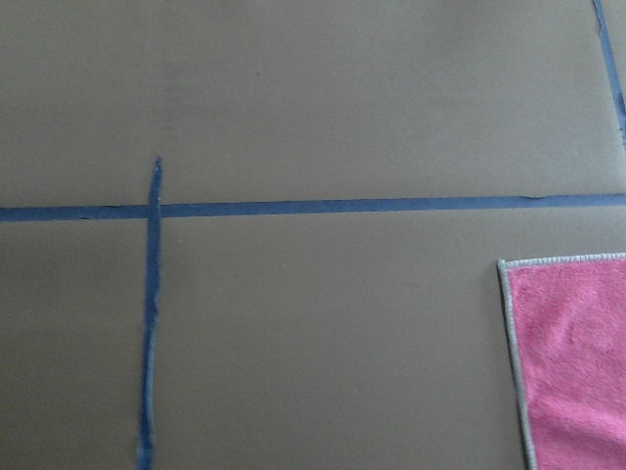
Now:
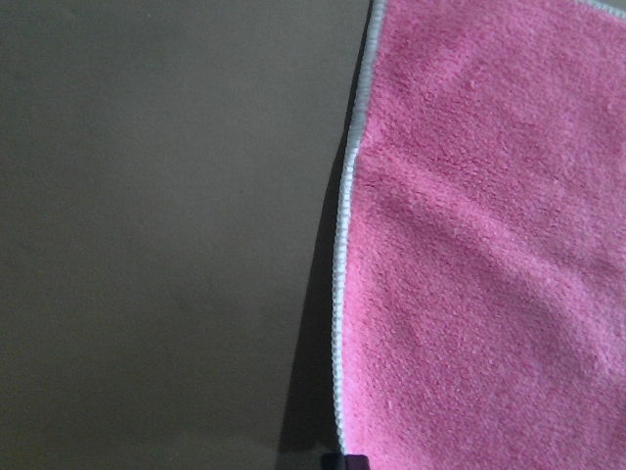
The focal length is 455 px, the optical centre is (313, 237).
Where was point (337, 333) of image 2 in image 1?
out of view
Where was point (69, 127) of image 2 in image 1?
[314, 424]
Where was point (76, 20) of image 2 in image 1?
[298, 354]
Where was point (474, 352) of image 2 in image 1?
out of view
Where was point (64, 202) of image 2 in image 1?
out of view
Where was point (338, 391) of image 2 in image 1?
out of view
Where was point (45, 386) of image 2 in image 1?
out of view
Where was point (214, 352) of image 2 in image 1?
out of view
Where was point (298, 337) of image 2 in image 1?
out of view
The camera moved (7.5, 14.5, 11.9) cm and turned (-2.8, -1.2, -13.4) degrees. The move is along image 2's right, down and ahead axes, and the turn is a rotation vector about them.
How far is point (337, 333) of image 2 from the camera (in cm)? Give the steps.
In image 1: out of view, so can't triangulate
Depth ≈ 18.2 cm
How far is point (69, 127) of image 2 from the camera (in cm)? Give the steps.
In image 1: (314, 424)
Lens distortion: small
Corrected for the turn = (314, 424) rotated by (2.8, 1.2, 13.4) degrees = (283, 395)
Disparity in y = 395 - 127 = 268 px
Pixels from centre = 395 - 237 = 158 px
Depth = (focal length · move down - pixels from centre · move ahead) / disparity = (455 · 14.5 - 158 · 11.9) / 268 = (6597.5 - 1880.2) / 268 = 4717.3 / 268 = 17.6 cm
